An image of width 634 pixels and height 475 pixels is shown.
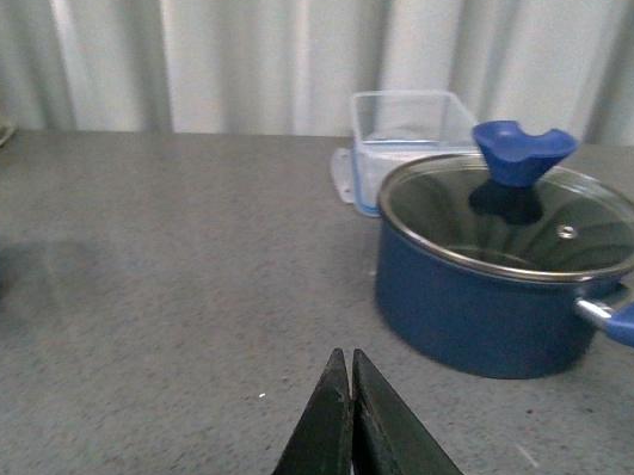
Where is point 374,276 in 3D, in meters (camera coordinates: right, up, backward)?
(0.048, -0.033, -0.406)

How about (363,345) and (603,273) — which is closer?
(603,273)

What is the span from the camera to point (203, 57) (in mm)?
662

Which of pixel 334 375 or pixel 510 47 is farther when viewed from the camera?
pixel 510 47

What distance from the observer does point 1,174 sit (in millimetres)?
575

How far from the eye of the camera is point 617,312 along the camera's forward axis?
258 mm

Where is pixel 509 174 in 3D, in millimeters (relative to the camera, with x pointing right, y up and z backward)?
(120, 39, -304)

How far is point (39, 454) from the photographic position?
0.253 m

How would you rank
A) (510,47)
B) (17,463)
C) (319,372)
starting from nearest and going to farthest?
(17,463) < (319,372) < (510,47)

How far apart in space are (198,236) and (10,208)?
0.226 m

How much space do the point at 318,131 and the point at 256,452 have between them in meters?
0.533

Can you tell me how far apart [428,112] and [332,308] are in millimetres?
393

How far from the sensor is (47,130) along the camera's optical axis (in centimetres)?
72.0

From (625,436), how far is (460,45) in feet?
1.753

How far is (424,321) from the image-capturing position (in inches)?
12.25

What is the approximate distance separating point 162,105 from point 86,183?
0.710ft

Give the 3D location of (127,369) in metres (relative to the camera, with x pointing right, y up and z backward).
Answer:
(-0.126, -0.088, -0.307)

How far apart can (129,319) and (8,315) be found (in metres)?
0.094

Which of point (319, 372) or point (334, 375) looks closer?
point (334, 375)

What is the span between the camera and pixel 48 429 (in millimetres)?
266

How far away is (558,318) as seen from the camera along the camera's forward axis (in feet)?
0.903

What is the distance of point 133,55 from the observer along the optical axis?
672 millimetres

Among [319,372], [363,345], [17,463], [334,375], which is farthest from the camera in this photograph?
[363,345]
